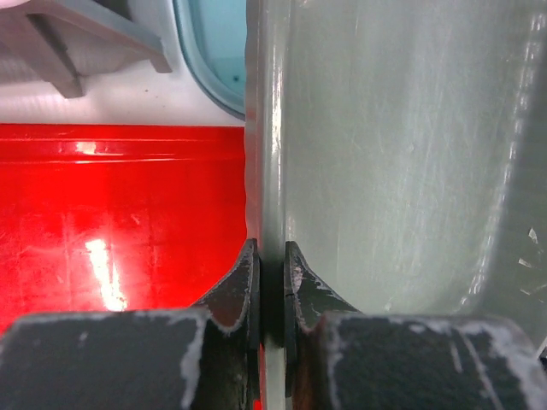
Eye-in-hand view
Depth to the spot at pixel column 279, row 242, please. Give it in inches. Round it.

~5 inches

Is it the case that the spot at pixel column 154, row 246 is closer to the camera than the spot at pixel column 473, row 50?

no

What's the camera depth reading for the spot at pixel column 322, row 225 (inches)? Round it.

~8 inches

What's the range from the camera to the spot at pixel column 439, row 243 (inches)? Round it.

~10 inches

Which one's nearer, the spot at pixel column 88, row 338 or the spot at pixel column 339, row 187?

the spot at pixel column 88, row 338

